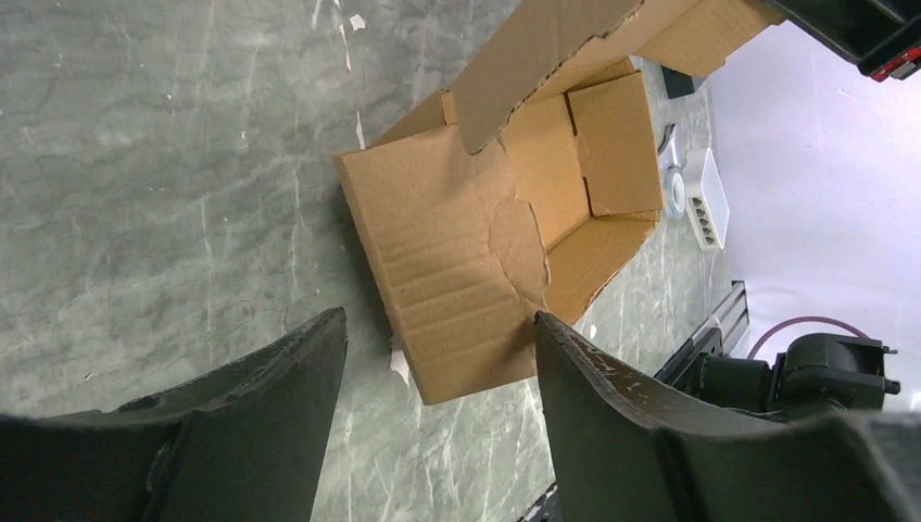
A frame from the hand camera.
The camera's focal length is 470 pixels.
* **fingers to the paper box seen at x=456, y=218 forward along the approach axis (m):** 0.02
